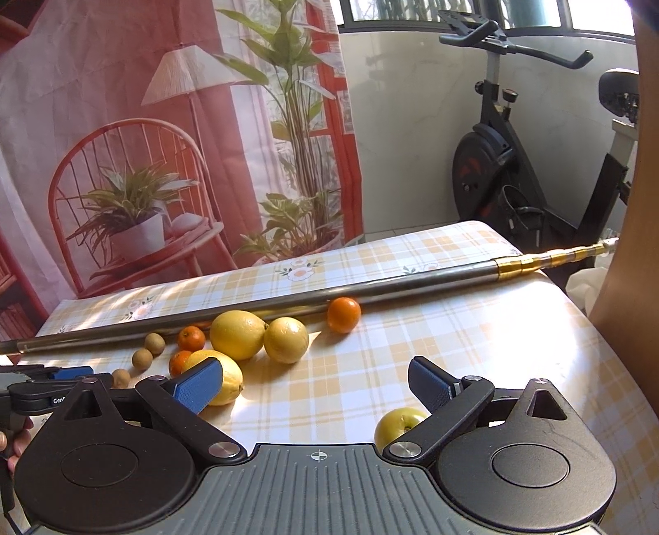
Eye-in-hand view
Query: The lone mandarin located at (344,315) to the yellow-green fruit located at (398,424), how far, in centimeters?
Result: 14.6 centimeters
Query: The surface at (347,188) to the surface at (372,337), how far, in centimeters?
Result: 73.4 centimeters
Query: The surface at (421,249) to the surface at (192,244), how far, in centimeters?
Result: 55.4 centimeters
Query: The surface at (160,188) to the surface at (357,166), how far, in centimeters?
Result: 61.8 centimeters
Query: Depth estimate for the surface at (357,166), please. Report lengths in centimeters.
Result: 94.8 centimeters
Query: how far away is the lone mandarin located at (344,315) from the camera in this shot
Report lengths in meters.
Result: 0.320 meters
